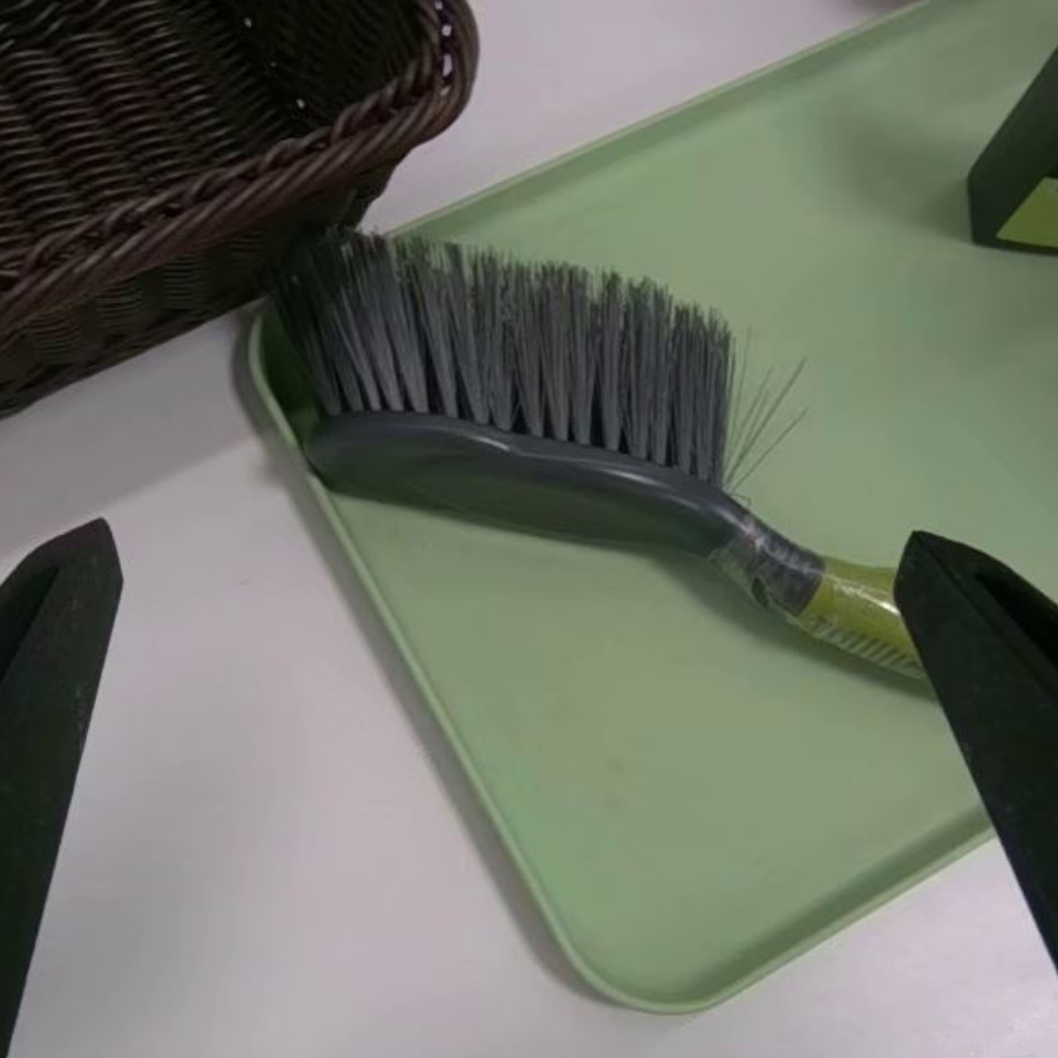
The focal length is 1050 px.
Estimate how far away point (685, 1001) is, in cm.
30.0
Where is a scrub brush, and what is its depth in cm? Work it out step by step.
Pixel: (524, 385)
Endpoints: (577, 536), (658, 285)
Size in pixels = √((658 − 577)² + (536 − 285)²) = 264 px
Actual size ≈ 8.1 cm
Distance from the camera = focal length × actual size / size in pixels = 1050 × 8.1 / 264 = 32.2 cm
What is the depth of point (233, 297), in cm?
35.8
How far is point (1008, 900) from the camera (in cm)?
31.0
